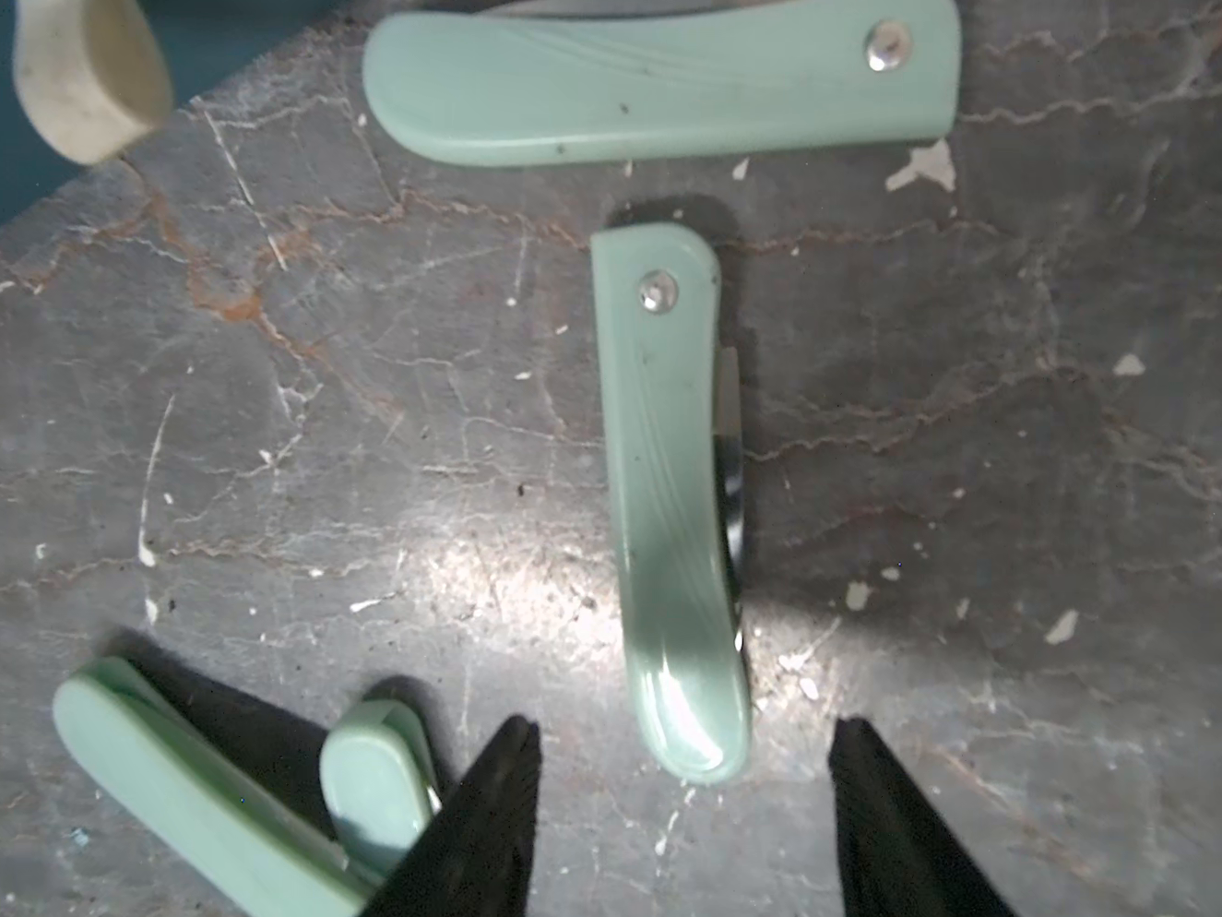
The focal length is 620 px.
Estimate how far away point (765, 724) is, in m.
0.12
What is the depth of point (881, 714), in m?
0.12
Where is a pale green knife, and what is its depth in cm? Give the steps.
Location: (753, 60)
Endpoints: (366, 91), (960, 45)
Apparent size = sqrt((960 - 366)^2 + (91 - 45)^2) = 596 px
True size ≈ 9.5 cm
Distance from the camera = focal length * true size / apparent size = 620 * 9.5 / 596 = 9.9 cm
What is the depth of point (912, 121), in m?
0.10
